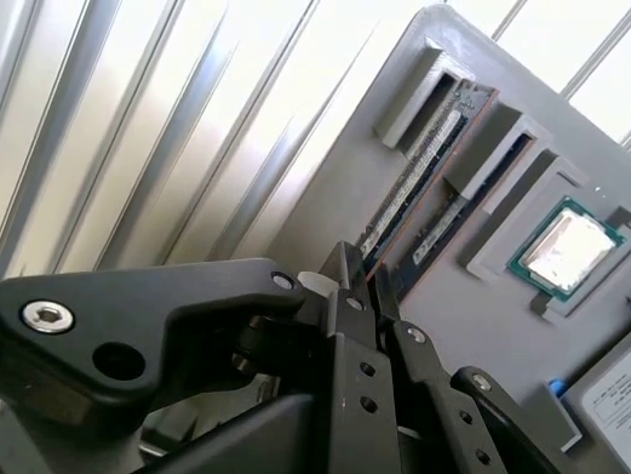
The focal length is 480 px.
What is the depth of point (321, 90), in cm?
18.4
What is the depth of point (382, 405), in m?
0.084
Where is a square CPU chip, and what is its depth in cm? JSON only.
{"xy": [572, 241], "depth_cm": 20.0}
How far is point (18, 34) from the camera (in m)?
0.170
